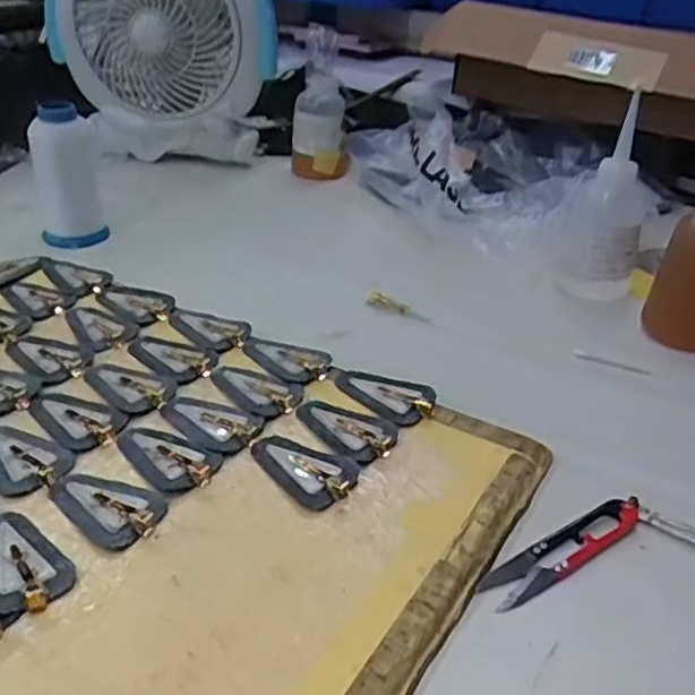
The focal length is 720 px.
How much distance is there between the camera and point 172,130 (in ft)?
2.737

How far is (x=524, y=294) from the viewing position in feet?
2.037

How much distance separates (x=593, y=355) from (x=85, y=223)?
18.53 inches

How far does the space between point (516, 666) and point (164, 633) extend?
0.515 feet

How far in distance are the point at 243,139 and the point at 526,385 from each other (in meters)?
0.507

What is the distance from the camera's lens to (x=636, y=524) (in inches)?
15.57

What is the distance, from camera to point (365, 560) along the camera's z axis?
14.14 inches

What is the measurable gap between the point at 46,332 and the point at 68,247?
17.7 cm

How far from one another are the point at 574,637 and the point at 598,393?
214mm

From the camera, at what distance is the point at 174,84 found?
801 mm

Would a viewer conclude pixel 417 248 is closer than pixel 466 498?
No

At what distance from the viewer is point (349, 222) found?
0.745m

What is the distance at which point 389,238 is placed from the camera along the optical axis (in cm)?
70.7

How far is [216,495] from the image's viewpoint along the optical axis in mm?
395

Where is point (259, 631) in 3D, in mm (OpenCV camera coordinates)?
(-39, 127, 326)

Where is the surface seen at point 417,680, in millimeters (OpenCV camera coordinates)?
(30, 142, 309)

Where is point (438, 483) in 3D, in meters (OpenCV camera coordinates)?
(0.052, 0.078, 0.413)

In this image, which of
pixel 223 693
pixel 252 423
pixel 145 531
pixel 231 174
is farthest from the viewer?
pixel 231 174

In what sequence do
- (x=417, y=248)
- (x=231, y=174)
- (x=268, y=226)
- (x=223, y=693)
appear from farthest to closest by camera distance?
(x=231, y=174) → (x=268, y=226) → (x=417, y=248) → (x=223, y=693)

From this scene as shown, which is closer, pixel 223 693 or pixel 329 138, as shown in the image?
pixel 223 693

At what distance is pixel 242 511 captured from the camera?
0.385 meters

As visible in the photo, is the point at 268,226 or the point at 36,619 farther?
the point at 268,226

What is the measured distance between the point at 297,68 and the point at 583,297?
1.852 feet
